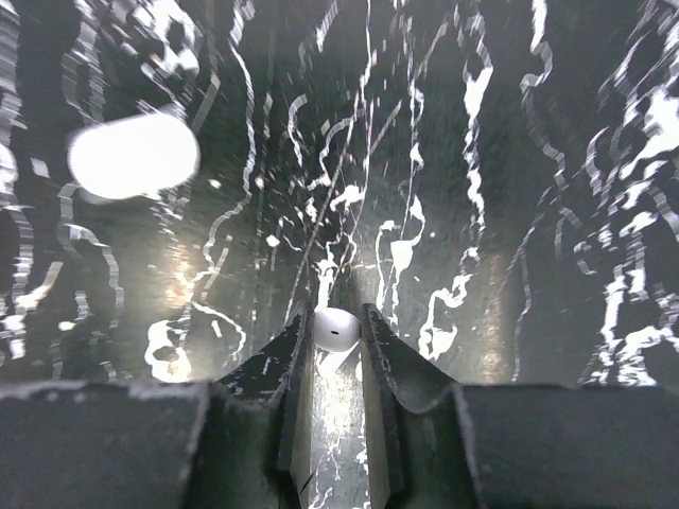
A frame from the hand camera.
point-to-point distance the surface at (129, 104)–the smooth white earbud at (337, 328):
0.196 m
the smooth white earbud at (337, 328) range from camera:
0.148 m
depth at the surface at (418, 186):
0.258 m
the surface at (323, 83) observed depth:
0.250 m
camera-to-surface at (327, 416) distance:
0.267 m
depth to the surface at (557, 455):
0.030 m
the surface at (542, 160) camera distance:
0.262 m
